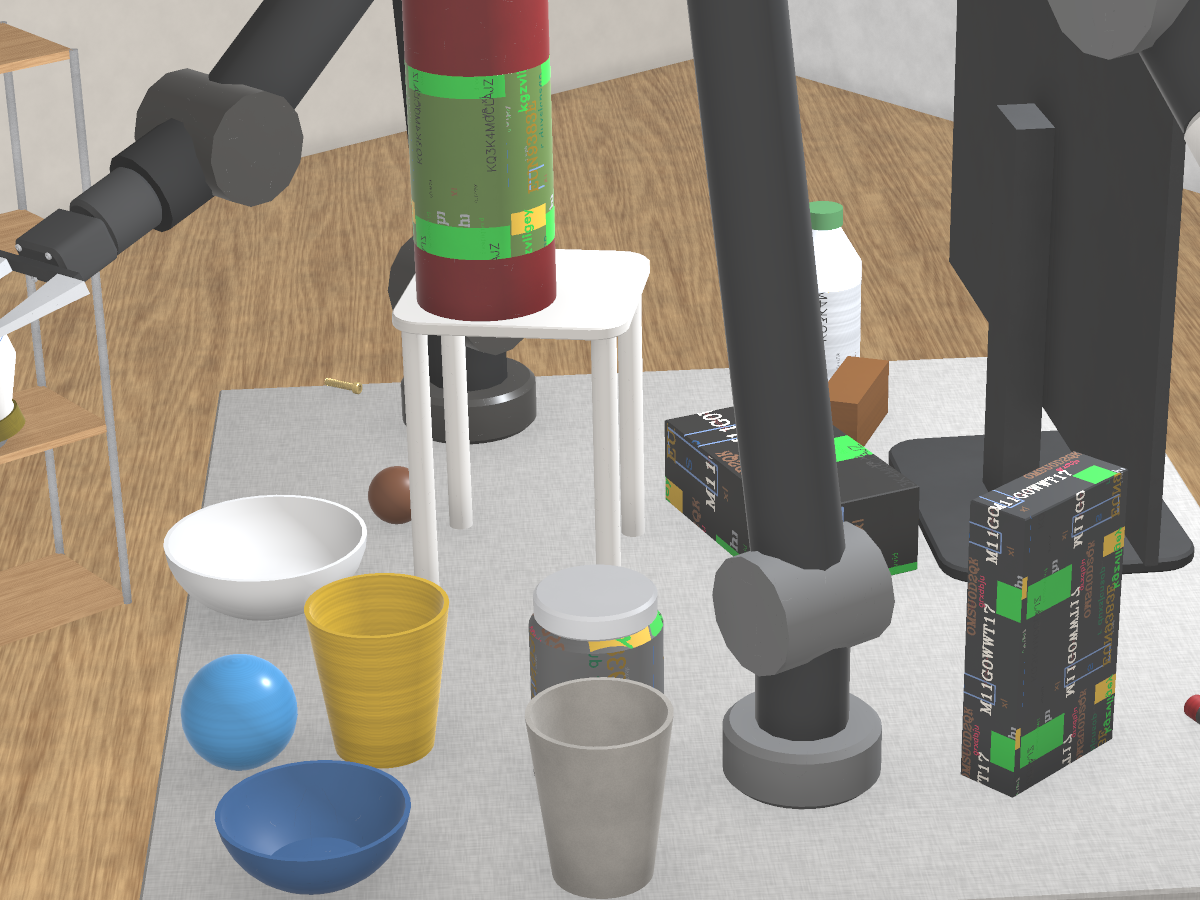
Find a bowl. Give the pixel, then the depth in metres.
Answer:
(264,553), 1.849 metres

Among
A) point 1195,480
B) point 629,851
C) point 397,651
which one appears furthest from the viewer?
point 1195,480

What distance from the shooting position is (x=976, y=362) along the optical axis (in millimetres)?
2166

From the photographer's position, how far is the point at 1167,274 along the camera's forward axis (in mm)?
1567

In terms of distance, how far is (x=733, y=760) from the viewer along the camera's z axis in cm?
156.9

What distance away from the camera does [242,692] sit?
1.576 meters

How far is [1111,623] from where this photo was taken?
5.206 feet

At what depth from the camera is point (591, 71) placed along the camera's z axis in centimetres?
579.8

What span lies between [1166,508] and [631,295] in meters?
0.411

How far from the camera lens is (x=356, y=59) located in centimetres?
540.4

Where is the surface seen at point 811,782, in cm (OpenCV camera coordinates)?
(11.7, 18.4, 154.8)

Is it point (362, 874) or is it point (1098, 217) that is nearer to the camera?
point (362, 874)

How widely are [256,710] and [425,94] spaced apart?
1.255 feet

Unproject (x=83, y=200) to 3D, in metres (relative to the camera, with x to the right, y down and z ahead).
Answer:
(-0.328, -0.159, 1.775)

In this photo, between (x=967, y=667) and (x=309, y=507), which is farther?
(x=309, y=507)

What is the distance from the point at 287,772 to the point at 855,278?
72.4 cm

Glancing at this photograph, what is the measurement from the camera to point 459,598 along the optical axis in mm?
1809

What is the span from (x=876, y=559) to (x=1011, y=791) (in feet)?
0.504
